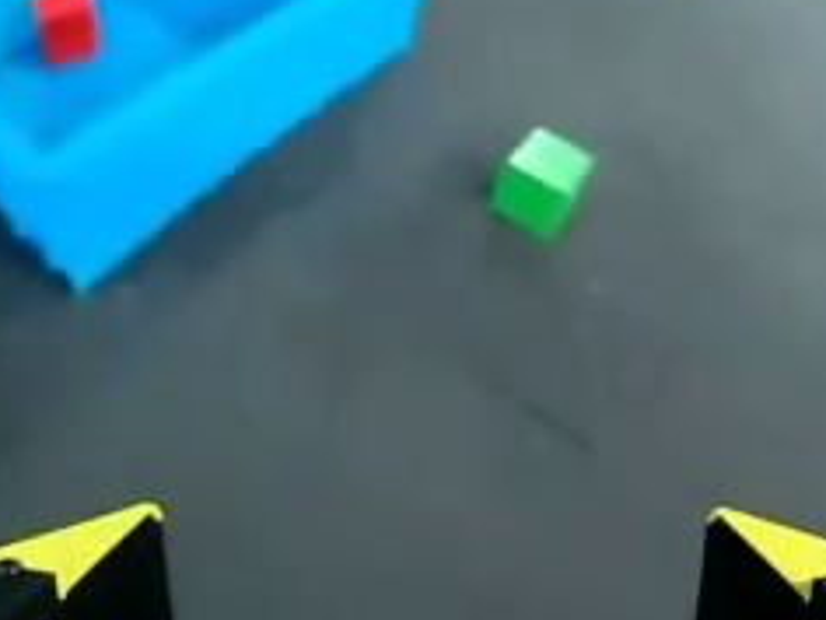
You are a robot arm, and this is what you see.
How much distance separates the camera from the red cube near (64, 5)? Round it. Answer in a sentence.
The camera is 31 centimetres from the red cube near (64, 5).
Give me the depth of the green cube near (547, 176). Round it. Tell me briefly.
30 centimetres from the camera.
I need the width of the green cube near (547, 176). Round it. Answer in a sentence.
My estimate is 3 centimetres.
